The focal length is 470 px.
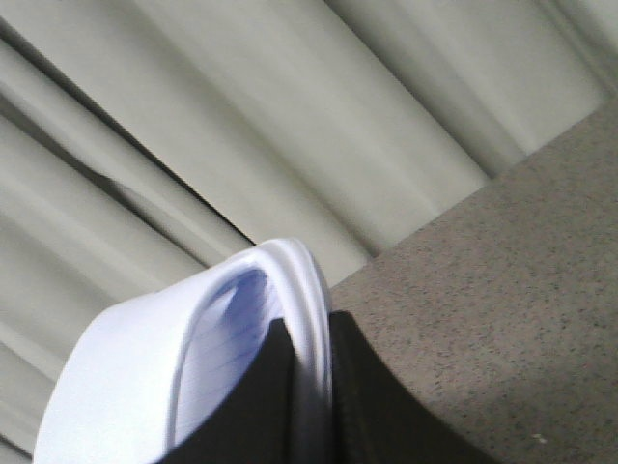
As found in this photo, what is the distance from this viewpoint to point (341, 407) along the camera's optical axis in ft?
0.254

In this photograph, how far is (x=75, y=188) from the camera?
57.7 cm

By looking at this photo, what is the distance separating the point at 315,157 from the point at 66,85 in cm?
28.5

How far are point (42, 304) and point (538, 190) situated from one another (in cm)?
64.3

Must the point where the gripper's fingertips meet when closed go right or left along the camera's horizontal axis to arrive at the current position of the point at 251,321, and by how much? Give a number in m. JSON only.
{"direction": "left", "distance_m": 0.021}

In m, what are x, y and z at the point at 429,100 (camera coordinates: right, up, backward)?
(0.123, 0.129, -0.502)

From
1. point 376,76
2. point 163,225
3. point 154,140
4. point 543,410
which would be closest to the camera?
point 543,410

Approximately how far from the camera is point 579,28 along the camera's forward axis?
45.4 centimetres

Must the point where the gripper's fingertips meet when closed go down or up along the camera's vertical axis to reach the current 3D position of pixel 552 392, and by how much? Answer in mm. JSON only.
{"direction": "down", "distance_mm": 75}

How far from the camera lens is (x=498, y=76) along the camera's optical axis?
0.463 meters

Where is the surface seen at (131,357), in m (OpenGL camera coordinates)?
(-0.056, -0.042, -0.147)

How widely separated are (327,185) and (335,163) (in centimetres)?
3.0

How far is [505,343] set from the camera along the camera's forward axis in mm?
351

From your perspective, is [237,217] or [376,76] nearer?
[376,76]

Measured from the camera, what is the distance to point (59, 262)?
665mm

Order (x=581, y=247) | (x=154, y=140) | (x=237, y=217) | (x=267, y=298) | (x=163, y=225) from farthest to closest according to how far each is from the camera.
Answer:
(x=163, y=225)
(x=237, y=217)
(x=154, y=140)
(x=581, y=247)
(x=267, y=298)

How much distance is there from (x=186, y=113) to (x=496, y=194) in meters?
0.339

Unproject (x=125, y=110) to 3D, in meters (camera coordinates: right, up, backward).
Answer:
(-0.200, 0.118, -0.507)

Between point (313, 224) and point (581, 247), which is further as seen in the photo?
point (313, 224)

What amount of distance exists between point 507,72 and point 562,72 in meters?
0.052

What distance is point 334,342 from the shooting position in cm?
9.7

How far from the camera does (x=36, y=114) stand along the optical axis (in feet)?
1.773

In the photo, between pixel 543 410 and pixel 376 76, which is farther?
pixel 376 76

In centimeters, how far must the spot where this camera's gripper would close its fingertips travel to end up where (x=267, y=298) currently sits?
3.8

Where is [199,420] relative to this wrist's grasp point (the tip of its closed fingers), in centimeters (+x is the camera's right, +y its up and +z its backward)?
(-3.5, -2.9, -2.9)

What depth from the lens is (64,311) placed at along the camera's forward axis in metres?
0.673

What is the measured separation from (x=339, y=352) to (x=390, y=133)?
0.432 m
